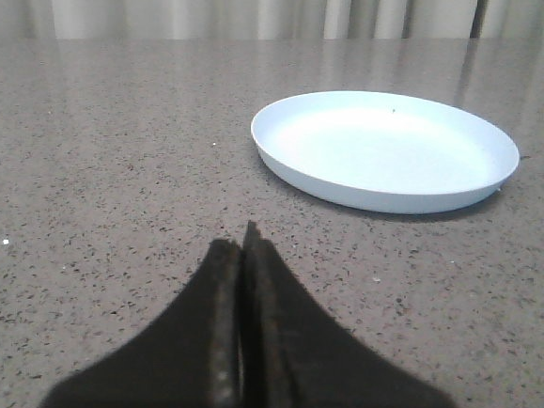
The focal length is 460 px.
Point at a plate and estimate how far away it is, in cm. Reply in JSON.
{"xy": [386, 152], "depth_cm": 35.3}
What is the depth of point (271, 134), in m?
0.37
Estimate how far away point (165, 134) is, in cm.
37.8
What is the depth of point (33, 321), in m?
0.20
